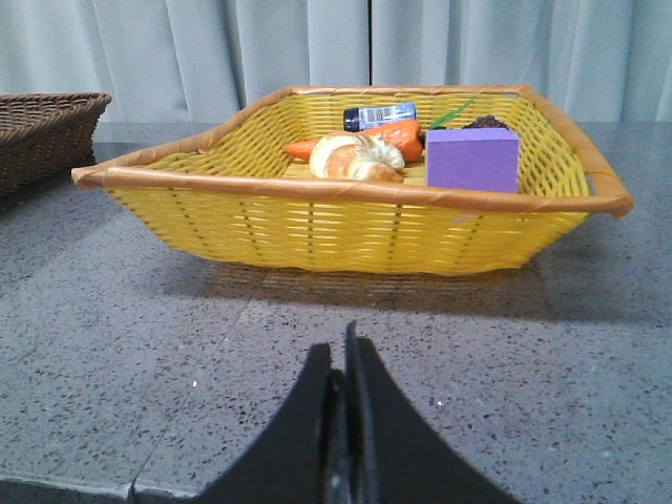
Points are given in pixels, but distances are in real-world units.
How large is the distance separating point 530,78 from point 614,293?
487 millimetres

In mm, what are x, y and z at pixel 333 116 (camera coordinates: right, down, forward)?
(1, -143, 597)

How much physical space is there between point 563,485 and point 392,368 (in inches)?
3.47

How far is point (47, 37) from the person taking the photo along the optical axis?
0.799 meters

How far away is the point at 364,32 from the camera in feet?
2.300

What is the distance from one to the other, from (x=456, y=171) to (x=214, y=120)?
0.539 meters

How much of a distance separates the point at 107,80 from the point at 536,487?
81.5cm

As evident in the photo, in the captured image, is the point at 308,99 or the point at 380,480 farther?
the point at 308,99

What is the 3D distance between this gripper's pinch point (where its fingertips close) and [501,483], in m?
0.112

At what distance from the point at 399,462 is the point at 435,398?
6.84 inches

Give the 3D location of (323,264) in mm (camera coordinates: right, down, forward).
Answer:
(-5, 14, 299)

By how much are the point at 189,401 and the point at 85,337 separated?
3.56 inches

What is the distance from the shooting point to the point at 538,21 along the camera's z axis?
677 mm

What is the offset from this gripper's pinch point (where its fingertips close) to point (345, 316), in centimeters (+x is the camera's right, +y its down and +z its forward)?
(0.5, 1.2, 17.9)

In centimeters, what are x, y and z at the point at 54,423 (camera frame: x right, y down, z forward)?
(-12.3, 8.1, 23.0)

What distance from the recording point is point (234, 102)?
2.570 feet

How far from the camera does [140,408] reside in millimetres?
236

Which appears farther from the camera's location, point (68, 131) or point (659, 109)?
point (659, 109)

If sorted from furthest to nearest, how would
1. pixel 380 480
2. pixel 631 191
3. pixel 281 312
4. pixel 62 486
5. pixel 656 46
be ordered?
pixel 656 46
pixel 631 191
pixel 281 312
pixel 62 486
pixel 380 480

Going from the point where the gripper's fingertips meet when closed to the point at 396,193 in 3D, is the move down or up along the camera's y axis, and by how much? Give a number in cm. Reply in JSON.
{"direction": "up", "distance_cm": 5.4}

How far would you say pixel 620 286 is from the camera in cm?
31.3

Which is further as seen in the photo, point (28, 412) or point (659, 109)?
point (659, 109)

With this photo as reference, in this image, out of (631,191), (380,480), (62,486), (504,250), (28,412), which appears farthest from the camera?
(631,191)

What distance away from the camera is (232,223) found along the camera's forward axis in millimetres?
288

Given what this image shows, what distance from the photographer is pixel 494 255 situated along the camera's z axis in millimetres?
279

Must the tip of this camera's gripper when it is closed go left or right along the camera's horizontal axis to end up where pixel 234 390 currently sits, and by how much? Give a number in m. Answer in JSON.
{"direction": "left", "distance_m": 0.049}

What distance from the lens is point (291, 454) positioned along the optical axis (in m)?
0.072
